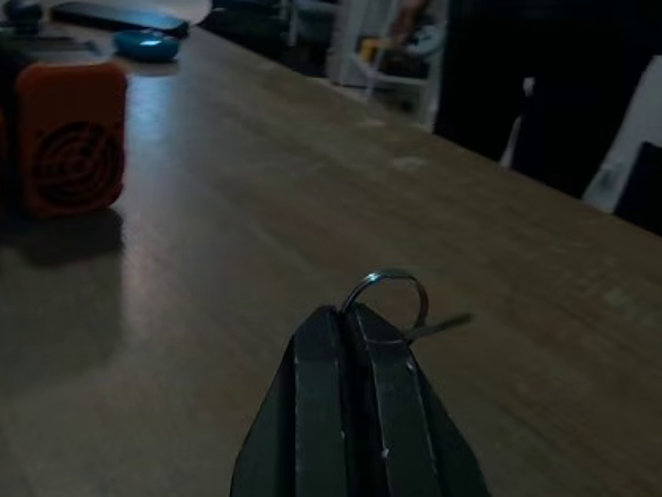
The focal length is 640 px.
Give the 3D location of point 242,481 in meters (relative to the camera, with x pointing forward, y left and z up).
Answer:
(0.072, 0.010, -0.027)

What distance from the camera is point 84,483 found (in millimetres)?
193

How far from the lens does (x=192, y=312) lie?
0.936ft

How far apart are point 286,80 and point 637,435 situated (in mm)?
560

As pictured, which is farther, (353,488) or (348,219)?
(348,219)

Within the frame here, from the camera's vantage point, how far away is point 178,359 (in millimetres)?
254

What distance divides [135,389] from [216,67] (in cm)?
55.8

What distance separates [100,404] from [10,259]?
0.114 metres

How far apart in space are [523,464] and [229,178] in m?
0.273

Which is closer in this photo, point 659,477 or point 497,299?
point 659,477

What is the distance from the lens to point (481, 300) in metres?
0.347

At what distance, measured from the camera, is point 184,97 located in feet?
1.962

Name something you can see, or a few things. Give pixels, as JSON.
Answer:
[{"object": "key ring", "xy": [389, 302]}]

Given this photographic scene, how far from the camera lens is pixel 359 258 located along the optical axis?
364mm

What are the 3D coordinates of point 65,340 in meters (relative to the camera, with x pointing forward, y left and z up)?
(0.252, 0.108, -0.037)

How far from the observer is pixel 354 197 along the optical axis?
1.465ft

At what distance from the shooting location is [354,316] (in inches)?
3.92

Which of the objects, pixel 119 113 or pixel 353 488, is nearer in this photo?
pixel 353 488
